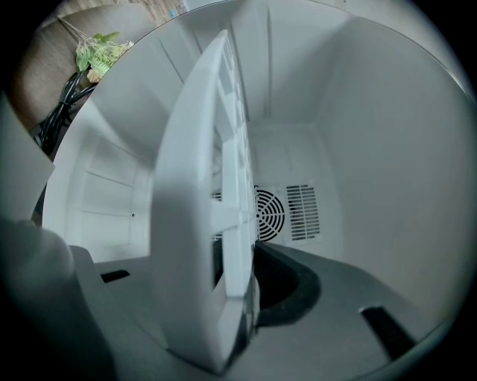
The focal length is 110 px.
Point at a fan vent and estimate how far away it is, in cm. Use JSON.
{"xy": [269, 211], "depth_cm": 16.1}
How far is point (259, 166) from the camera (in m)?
0.186
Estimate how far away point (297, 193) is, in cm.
16.7
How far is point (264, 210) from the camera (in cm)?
16.2
